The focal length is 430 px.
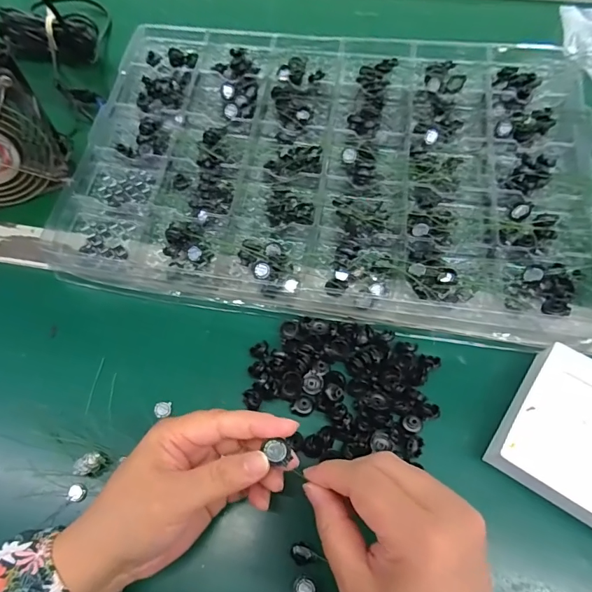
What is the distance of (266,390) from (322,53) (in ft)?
1.170

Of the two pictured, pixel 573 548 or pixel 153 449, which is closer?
pixel 153 449

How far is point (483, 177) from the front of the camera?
42.0cm

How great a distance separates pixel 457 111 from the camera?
0.456 m

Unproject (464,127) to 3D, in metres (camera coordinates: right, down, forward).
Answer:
(0.151, -0.149, 0.445)

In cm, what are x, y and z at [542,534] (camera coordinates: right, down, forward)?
(16.0, 16.0, 28.0)

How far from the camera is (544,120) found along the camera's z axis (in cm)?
44.4

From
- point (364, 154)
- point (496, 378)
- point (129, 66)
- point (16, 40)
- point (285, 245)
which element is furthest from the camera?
point (16, 40)

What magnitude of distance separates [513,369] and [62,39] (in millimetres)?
582

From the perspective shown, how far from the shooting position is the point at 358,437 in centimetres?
29.8

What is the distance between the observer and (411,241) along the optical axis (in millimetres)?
373

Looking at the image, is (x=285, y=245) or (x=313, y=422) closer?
(x=313, y=422)

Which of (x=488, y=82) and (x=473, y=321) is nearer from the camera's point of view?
(x=473, y=321)

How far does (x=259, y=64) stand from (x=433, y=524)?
1.474 feet

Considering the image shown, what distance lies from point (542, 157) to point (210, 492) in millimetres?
396

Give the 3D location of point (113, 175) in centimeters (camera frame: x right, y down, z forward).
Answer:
(-17.4, -10.8, 40.0)

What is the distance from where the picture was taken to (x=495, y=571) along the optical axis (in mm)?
275

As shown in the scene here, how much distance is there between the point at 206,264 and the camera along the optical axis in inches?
13.99

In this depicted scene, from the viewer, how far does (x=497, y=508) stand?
0.947 ft

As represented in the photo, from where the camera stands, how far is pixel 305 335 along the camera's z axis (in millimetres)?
337

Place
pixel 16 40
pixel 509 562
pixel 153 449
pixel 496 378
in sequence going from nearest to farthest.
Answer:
pixel 153 449
pixel 509 562
pixel 496 378
pixel 16 40

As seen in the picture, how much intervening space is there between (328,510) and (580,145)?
1.246 feet

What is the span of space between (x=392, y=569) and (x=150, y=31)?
544mm
